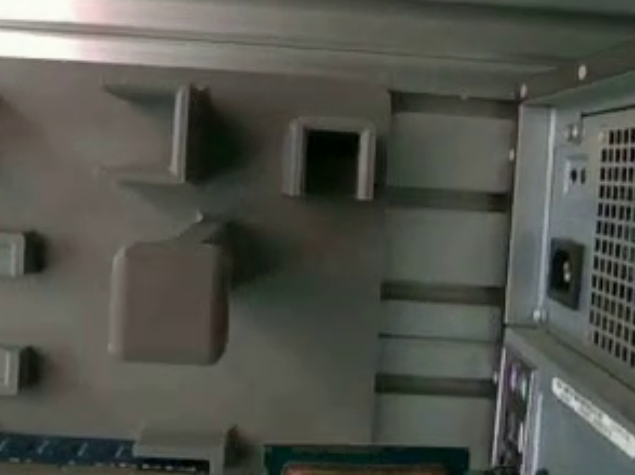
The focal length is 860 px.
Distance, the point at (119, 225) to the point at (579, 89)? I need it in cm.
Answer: 18.8 cm or so.
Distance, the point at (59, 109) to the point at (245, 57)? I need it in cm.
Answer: 8.0 cm or so.
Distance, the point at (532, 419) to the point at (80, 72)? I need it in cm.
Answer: 22.2 cm or so.
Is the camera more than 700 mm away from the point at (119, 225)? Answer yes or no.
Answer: No
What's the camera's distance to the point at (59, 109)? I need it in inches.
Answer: It's about 13.7 in away.
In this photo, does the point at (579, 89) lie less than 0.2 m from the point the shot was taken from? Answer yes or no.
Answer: No
